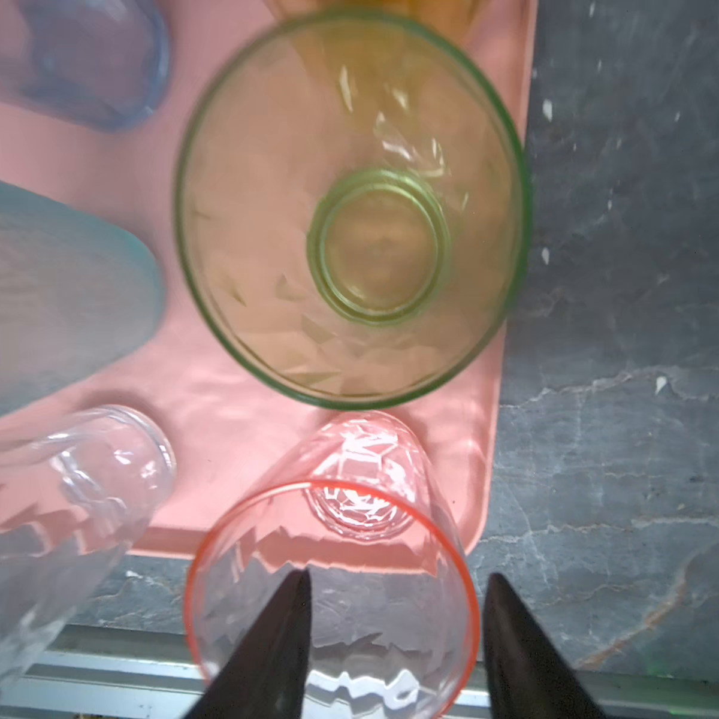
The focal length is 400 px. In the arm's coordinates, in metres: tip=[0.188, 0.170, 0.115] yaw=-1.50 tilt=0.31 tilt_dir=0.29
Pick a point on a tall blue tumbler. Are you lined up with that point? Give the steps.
Tall blue tumbler: pixel (3, 293)
Spot straight below the gripper: (406, 434)
Error right in the image ≈ -0.105 m
Error up in the image ≈ 0.065 m
Image right, in the arm's axes = (cos(yaw), sin(yaw)) = (cos(-1.50), sin(-1.50)) = (0.071, -0.997)
Image up, in the arm's axes = (-sin(yaw), cos(yaw)) = (0.997, 0.071)
Move = error right * image right + error up * image up = -0.105 * (0.071, -0.997) + 0.065 * (0.997, 0.071) = (0.057, 0.109) m
New position = tip + move = (0.188, 0.170) + (0.057, 0.109) = (0.245, 0.279) m
Distance to move = sqrt(0.057^2 + 0.109^2) = 0.123 m
Lined up (within 0.02 m)? 0.123 >= 0.02, so no
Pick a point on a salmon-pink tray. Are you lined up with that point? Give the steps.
Salmon-pink tray: pixel (231, 425)
Spot straight below the gripper: (406, 434)
Error right in the image ≈ -0.087 m
Error up in the image ≈ 0.002 m
Image right, in the arm's axes = (cos(yaw), sin(yaw)) = (cos(-1.50), sin(-1.50)) = (0.071, -0.997)
Image up, in the arm's axes = (-sin(yaw), cos(yaw)) = (0.997, 0.071)
Move = error right * image right + error up * image up = -0.087 * (0.071, -0.997) + 0.002 * (0.997, 0.071) = (-0.004, 0.087) m
New position = tip + move = (0.188, 0.170) + (-0.004, 0.087) = (0.184, 0.257) m
Distance to move = sqrt((-0.004)^2 + 0.087^2) = 0.087 m
Lined up (within 0.02 m)? 0.087 >= 0.02, so no
